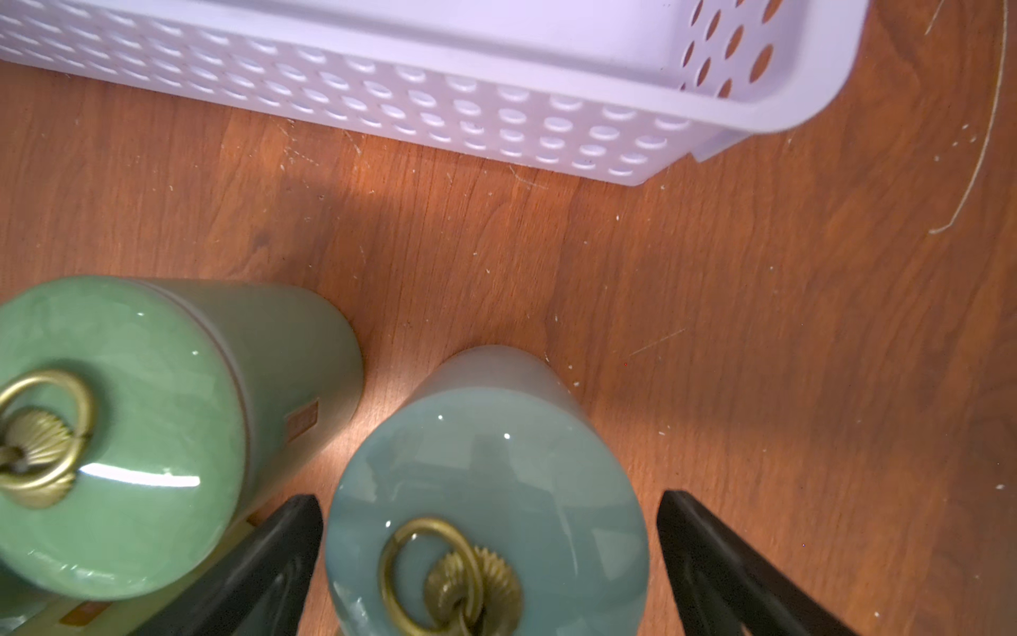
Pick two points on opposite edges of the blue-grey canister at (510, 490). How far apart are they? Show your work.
Real span ≈ 7.0 cm
Edges: (336, 490), (633, 490)
Span in pixels = 633 - 336 = 297 px
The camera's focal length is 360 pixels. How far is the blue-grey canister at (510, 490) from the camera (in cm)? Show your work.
Distance from the camera = focal length × real span / span in pixels = 360 × 7.0 / 297 = 8.5 cm
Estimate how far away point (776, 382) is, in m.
0.16
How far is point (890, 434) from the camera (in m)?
0.16
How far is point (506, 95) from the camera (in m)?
0.10
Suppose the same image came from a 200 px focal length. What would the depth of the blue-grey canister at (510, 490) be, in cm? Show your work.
Distance from the camera = focal length × real span / span in pixels = 200 × 7.0 / 297 = 4.7 cm
